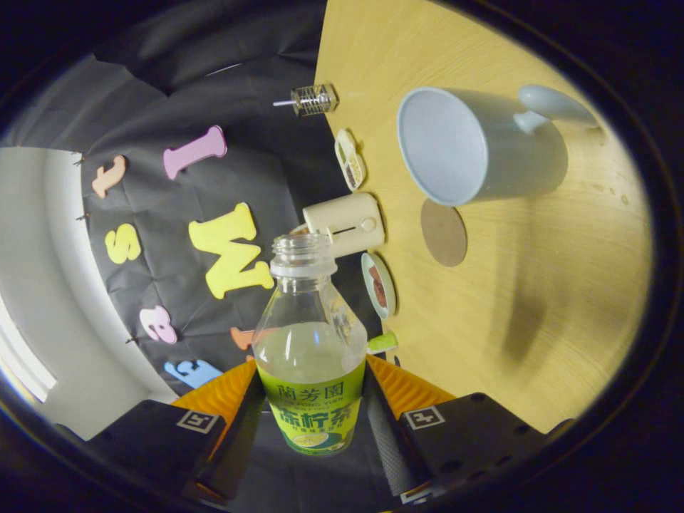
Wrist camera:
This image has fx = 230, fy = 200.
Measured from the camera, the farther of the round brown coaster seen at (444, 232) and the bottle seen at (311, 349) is the round brown coaster.
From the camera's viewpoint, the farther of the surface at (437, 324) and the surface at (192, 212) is the surface at (192, 212).
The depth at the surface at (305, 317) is 0.098 m.
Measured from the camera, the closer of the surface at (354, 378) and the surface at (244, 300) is the surface at (354, 378).
